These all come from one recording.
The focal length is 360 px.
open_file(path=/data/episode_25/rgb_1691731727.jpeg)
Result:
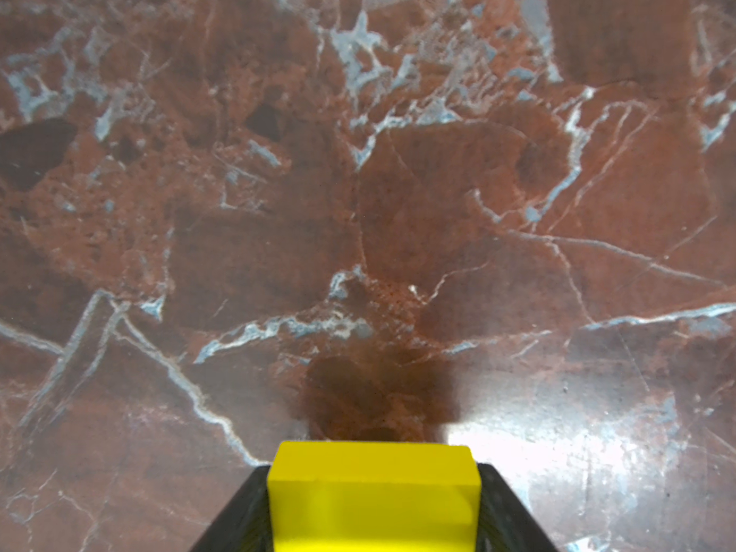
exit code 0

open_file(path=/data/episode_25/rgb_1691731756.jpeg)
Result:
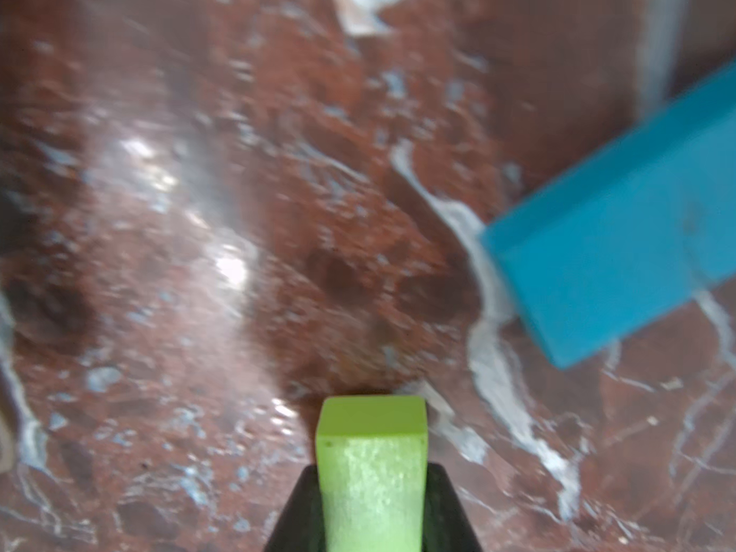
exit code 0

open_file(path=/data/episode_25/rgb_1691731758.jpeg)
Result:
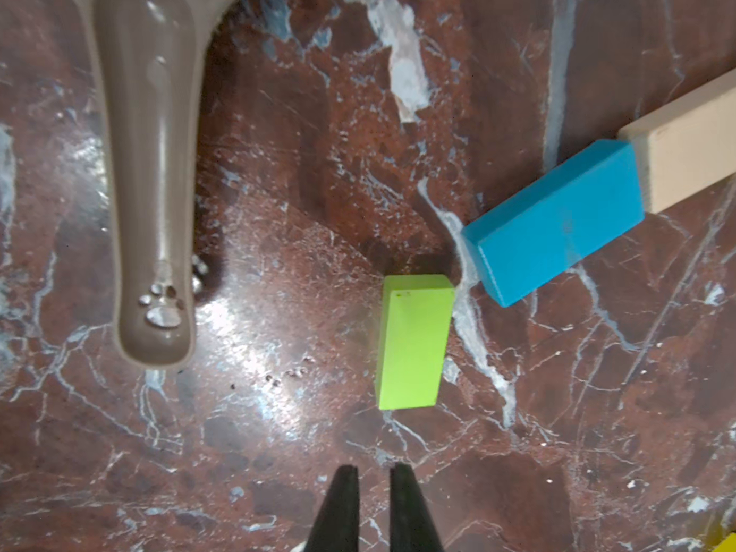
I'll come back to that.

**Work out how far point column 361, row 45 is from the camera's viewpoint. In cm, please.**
~10.5 cm.

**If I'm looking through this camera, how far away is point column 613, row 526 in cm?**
~23.5 cm.

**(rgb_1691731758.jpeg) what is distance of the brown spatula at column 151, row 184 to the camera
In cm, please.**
~8.9 cm.

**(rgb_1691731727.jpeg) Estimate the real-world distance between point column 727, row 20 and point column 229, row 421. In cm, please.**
~16.8 cm.

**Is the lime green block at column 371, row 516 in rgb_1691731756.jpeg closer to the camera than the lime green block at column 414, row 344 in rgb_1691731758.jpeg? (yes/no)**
Yes.

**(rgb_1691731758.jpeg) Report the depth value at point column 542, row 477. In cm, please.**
~20.0 cm.

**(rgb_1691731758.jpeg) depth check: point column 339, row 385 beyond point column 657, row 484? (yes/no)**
No.

